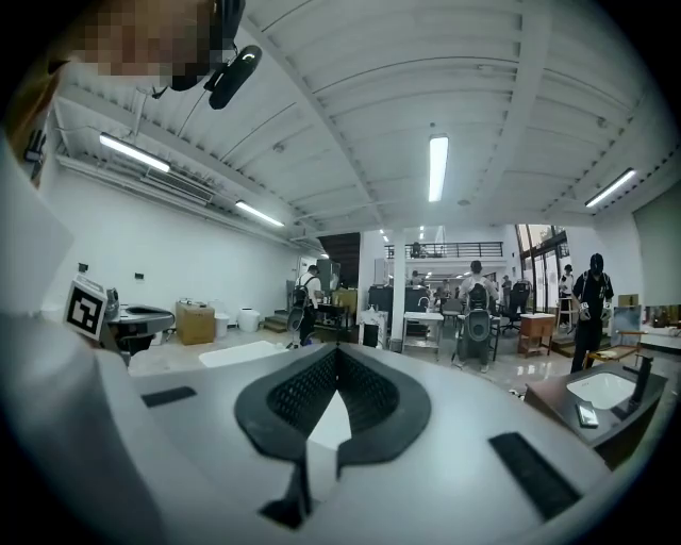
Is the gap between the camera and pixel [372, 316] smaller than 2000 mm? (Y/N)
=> N
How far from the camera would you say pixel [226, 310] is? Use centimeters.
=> About 322.5 cm from the camera.
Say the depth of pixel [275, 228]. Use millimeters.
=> 3902 mm, roughly.
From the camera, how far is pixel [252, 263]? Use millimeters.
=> The depth is 3875 mm.
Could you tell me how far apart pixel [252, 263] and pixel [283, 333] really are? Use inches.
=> Around 77.8 in, point to point.
